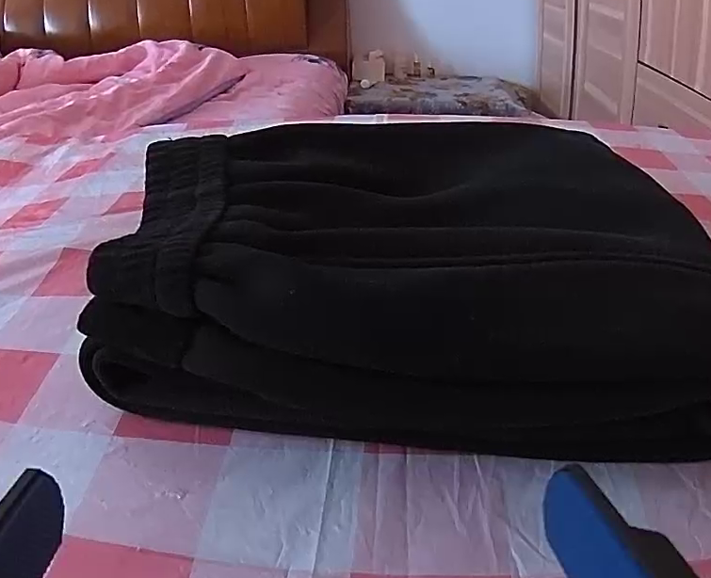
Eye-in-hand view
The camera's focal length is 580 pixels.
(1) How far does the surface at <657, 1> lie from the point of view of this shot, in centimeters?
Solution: 87.4 cm.
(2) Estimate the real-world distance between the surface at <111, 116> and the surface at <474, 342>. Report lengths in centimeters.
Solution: 102.2 cm.
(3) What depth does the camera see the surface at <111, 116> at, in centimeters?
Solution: 100.6 cm.
